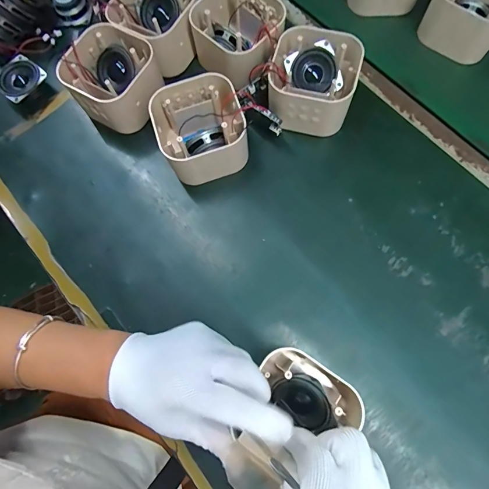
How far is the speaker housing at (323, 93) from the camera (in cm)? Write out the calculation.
Endpoints: (315, 27), (315, 136)
True size ≈ 12.0 cm
Size in the image = 136 - 27 = 109 px
Focal length ≈ 350 px
Depth = focal length · true size / size in the image = 350 · 12.0 / 109 = 38.5 cm
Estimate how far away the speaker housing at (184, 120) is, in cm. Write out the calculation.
Endpoints: (183, 79), (217, 179)
True size ≈ 11.3 cm
Size in the image = √((217 - 183)² + (179 - 79)²) = 106 px
Depth = focal length · true size / size in the image = 350 · 11.3 / 106 = 37.3 cm
